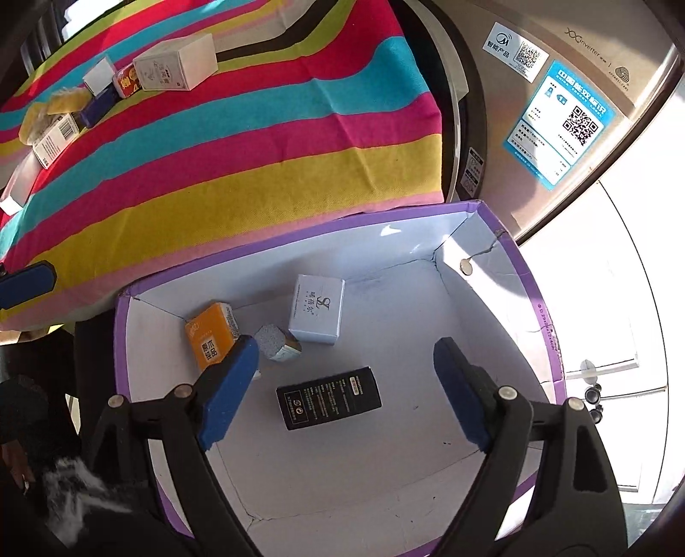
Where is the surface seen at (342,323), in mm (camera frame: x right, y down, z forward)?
(-6, 58, 259)

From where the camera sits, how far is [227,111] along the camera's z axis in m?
0.17

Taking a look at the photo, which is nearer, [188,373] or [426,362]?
[188,373]

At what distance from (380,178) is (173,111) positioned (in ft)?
0.67

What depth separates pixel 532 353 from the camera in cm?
17.7

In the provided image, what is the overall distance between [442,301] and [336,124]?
21.0 centimetres

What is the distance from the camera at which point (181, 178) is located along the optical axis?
0.14 metres

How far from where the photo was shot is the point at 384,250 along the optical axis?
23.8 centimetres

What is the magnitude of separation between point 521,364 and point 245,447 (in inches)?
10.71

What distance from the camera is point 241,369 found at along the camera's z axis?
8.9 cm

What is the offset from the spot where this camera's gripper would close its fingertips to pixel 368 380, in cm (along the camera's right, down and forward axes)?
(1.6, 6.0, 7.7)

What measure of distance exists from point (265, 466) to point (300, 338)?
0.14m

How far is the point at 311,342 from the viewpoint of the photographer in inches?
8.88

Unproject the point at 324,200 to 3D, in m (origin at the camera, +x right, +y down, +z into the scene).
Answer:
(-0.014, -0.037, 0.147)

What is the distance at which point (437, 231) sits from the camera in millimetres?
231

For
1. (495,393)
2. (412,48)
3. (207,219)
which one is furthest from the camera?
(412,48)

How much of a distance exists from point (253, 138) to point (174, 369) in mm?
207

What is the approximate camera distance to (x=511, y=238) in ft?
0.59

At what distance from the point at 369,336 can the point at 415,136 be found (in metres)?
0.19

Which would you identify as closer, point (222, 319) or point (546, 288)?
point (222, 319)

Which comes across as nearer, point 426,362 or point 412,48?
point 412,48

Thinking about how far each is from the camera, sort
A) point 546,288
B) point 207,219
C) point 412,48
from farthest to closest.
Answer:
1. point 546,288
2. point 412,48
3. point 207,219

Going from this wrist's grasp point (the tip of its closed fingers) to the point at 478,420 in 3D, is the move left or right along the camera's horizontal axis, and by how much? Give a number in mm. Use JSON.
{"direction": "right", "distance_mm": 39}

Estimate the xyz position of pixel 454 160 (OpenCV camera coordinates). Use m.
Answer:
(0.101, -0.099, 0.221)

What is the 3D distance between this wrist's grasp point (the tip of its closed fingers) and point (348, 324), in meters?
0.13

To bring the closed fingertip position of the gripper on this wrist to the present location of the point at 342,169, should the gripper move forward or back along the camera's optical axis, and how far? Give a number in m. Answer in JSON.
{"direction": "forward", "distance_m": 0.027}

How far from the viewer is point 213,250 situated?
141 millimetres
